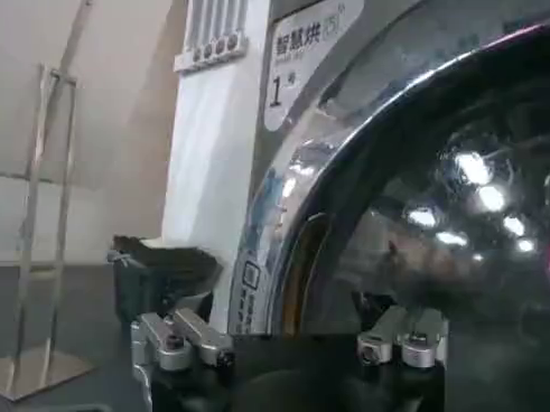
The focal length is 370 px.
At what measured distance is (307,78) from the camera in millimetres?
403

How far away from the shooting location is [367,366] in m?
0.132

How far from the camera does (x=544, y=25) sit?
0.231 metres

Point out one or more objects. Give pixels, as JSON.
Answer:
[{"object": "dark glass", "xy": [466, 258]}]

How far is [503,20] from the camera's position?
24.5 cm

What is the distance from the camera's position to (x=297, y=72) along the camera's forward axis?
1.362ft
